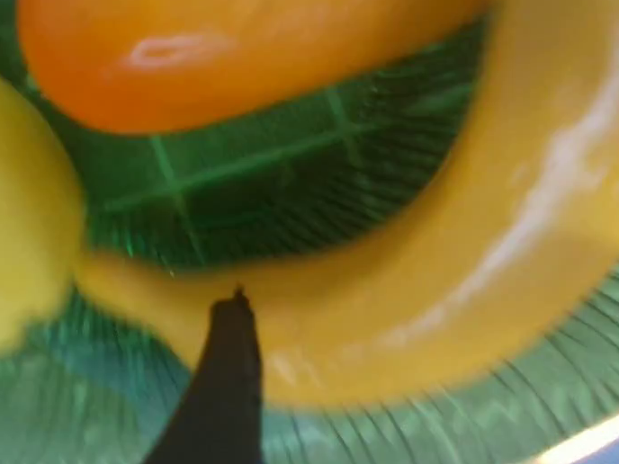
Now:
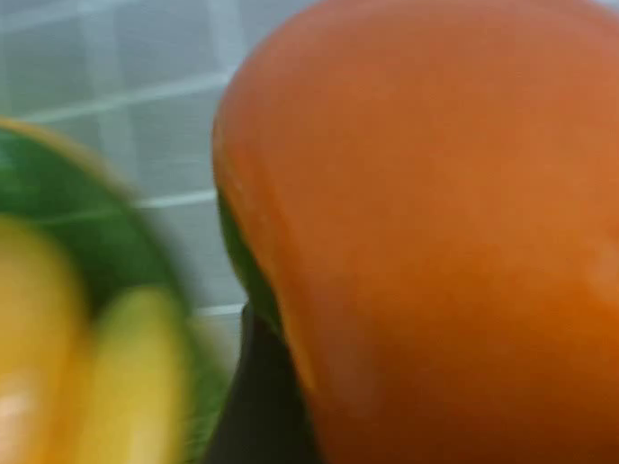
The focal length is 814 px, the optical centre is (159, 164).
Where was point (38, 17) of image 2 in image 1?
out of view
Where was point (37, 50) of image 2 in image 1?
out of view
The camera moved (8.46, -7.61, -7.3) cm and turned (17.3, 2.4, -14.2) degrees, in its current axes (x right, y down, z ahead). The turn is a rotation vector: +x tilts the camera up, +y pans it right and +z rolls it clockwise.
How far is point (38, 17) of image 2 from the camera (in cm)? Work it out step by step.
In image 1: out of view, so can't triangulate
Depth by eye ≈ 29.8 cm
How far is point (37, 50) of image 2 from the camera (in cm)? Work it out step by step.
In image 1: out of view, so can't triangulate
Depth by eye ≈ 29.7 cm
